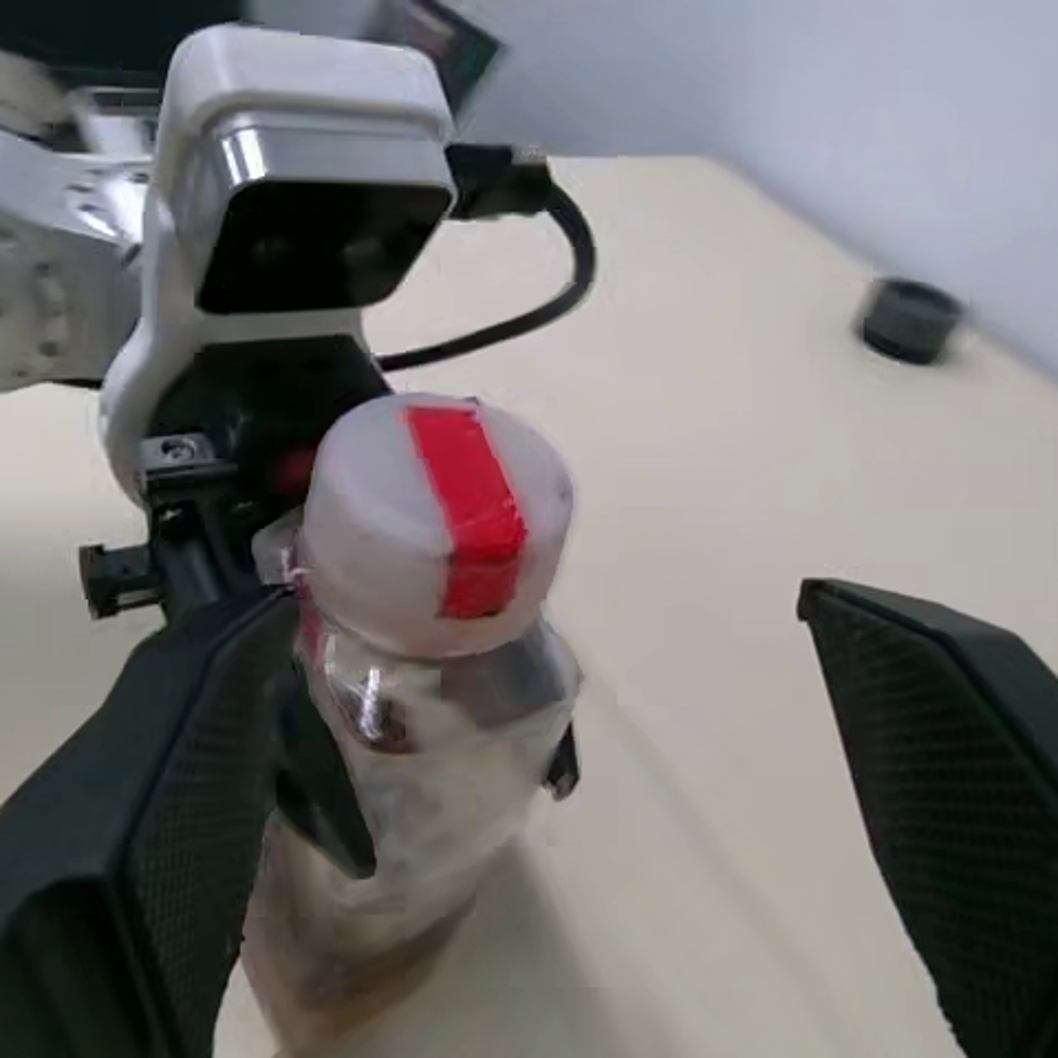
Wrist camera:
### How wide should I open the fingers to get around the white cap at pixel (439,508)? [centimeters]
I'd say 4.0 cm.

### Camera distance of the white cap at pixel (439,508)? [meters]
Looks like 0.127 m.

